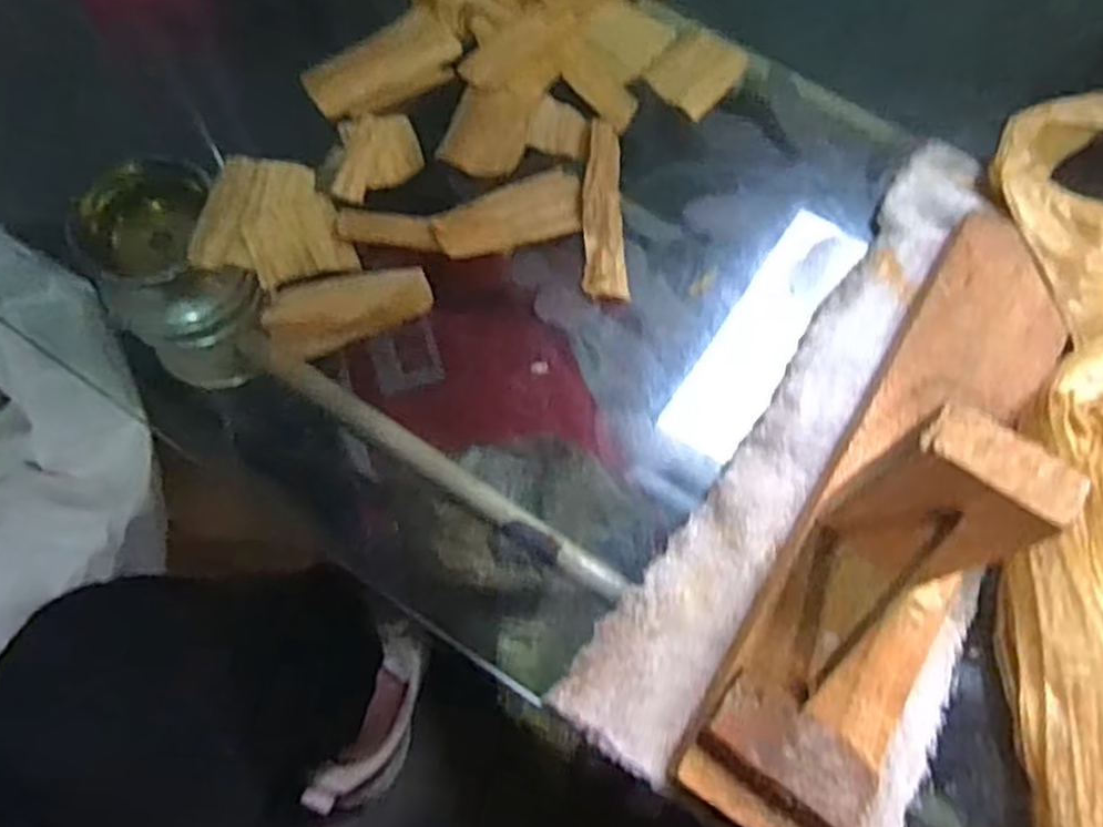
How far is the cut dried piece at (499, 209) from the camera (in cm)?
39.3
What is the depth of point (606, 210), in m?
0.393
